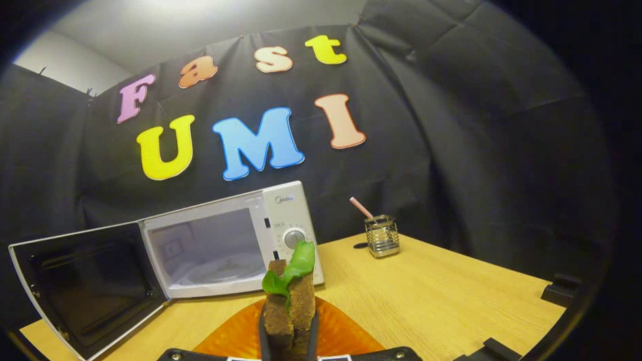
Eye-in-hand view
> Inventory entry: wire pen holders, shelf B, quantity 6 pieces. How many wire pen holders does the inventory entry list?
The entry lists 6 pieces.
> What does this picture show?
A gripper faces a white microwave on a light wooden table, with a small metal holder beside it and colourful letters spelling "Fast UMI" on a black backdrop.
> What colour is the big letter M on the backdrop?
Blue
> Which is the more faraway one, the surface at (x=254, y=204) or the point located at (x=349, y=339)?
The surface at (x=254, y=204).
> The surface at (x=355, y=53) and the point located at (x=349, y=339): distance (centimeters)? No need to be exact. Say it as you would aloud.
One hundred twenty-six centimetres.
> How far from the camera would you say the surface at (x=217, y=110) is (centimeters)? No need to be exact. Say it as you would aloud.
Eighty-seven centimetres.
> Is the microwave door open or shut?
Open
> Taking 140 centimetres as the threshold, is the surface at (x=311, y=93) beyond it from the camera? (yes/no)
No.
